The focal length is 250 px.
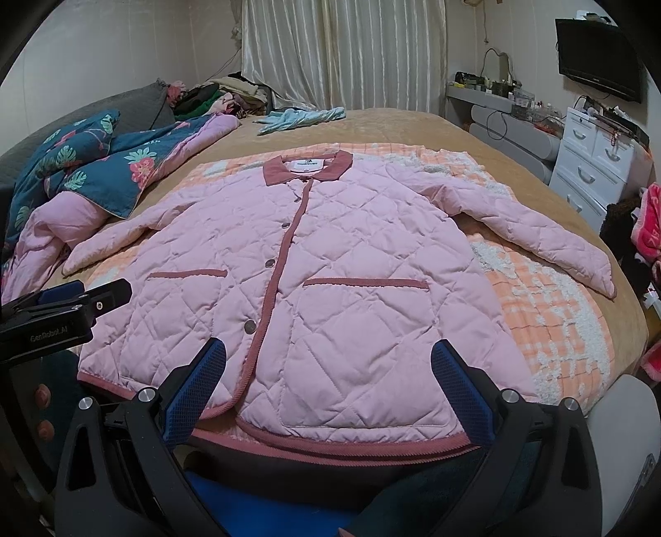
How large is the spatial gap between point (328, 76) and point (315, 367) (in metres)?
2.91

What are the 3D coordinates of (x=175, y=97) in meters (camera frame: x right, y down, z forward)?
(-1.346, -1.526, 1.528)

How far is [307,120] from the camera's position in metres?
1.12

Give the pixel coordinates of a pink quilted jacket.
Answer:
(331, 264)

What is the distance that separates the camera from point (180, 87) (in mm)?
1499

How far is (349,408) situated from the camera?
0.18m

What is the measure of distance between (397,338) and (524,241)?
304 millimetres

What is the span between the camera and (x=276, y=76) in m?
2.13

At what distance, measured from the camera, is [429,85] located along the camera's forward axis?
82.73 inches

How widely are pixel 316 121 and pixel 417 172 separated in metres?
0.91

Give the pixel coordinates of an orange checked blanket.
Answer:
(550, 314)

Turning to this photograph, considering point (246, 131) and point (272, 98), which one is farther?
point (272, 98)

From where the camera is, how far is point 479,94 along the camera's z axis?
1.57m

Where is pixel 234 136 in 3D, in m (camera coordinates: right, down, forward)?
(-0.530, -0.758, 1.207)

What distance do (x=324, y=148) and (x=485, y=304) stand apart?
0.70 m

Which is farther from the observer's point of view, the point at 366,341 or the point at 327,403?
the point at 366,341

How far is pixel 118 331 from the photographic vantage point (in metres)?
0.24

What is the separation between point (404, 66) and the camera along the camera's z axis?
6.519ft

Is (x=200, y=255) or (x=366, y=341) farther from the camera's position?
(x=200, y=255)
